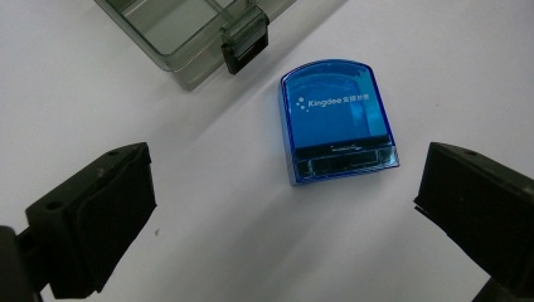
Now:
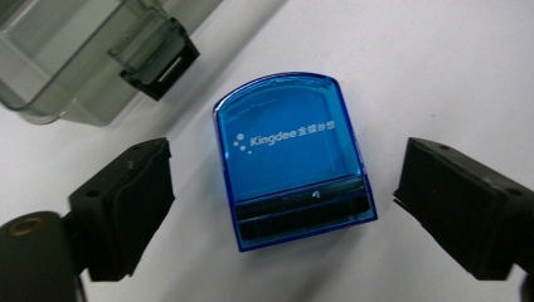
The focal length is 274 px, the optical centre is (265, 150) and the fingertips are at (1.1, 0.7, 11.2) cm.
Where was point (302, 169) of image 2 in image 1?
[345, 126]
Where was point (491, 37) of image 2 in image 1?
[479, 53]
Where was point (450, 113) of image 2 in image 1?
[449, 104]
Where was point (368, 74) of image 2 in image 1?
[389, 71]
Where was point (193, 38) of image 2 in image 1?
[268, 30]
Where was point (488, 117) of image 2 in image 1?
[478, 110]
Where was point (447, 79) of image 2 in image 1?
[447, 80]
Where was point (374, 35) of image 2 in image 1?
[394, 44]
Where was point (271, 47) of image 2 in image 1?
[318, 46]
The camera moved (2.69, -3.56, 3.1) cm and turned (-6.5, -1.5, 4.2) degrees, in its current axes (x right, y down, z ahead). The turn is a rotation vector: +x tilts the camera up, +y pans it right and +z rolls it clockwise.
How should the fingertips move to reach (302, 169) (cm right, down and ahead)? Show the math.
Match in image 1: (345, 126)
Lens distortion: small
With the camera's turn undone = (345, 126) rotated by (6.5, 1.5, -4.2) degrees = (351, 88)
Parallax in y = 88 - 169 = -81 px
Pixels from centre = 88 - 150 = -62 px
Depth = (focal length · move down - pixels from centre · move ahead) / parallax = (274 · (-3.56) - (-62) · 3.1) / (-81) = (-975.44 - (-192.2)) / (-81) = -783.24 / (-81) = 9.7 cm
Right of the camera = (x - centre x) · depth / focal length = (302 - 265) · 9.7 / 274 = 1.3 cm
Down from the camera = (y - centre y) · depth / focal length = (169 - 150) · 9.7 / 274 = 0.7 cm
From the fingertips = (right, down, depth) - fingertips = (1.3, 0.7, 9.7) - (1.1, 0.7, 11.2) = (0.2, 0.0, -1.5) cm
Between the fingers? yes
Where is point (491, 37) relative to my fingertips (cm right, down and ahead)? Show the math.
Match in image 1: (479, 53)
Lens distortion: small
With the camera's turn undone = (479, 53) rotated by (6.5, 1.5, -4.2) degrees = (493, -3)
Parallax in y = -3 - 37 = -40 px
Pixels from centre = -3 - 150 = -153 px
Depth = (focal length · move down - pixels from centre · move ahead) / parallax = (274 · (-3.56) - (-153) · 3.1) / (-40) = (-975.44 - (-474.3)) / (-40) = -501.14 / (-40) = 12.5 cm
Right of the camera = (x - centre x) · depth / focal length = (491 - 265) · 12.5 / 274 = 10.3 cm
Down from the camera = (y - centre y) · depth / focal length = (37 - 150) · 12.5 / 274 = -5.2 cm
From the fingertips = (right, down, depth) - fingertips = (10.3, -5.2, 12.5) - (1.1, 0.7, 11.2) = (9.2, -5.9, 1.3) cm
Between the fingers? no
